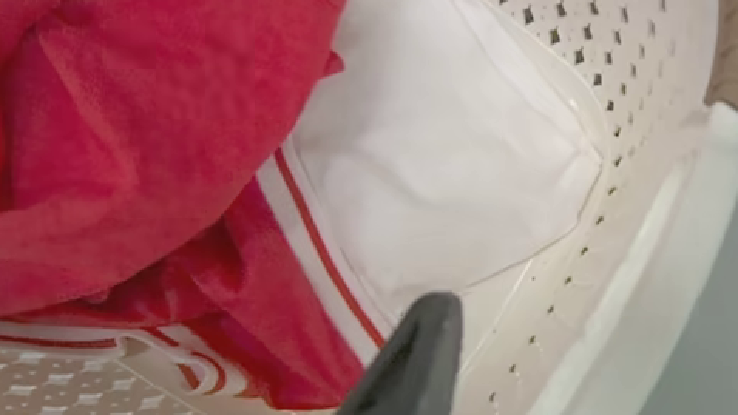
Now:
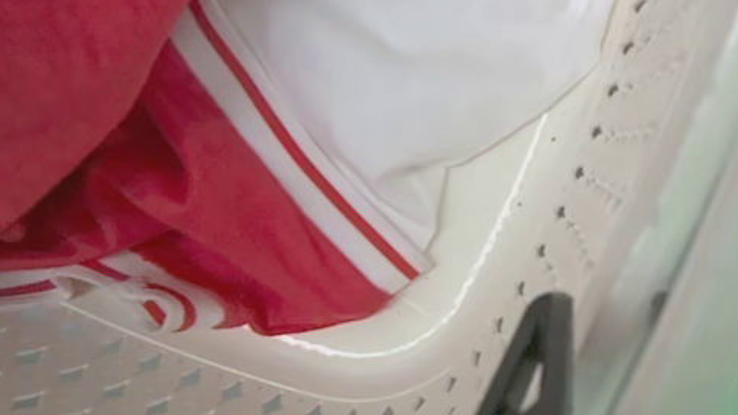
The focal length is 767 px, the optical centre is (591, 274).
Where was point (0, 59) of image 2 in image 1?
moved
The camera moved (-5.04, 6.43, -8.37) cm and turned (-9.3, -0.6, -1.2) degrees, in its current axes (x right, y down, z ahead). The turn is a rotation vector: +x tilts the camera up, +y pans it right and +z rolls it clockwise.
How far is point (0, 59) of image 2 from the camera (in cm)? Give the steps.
In image 1: it moved, so can't triangulate
Depth by eye ≈ 17.2 cm
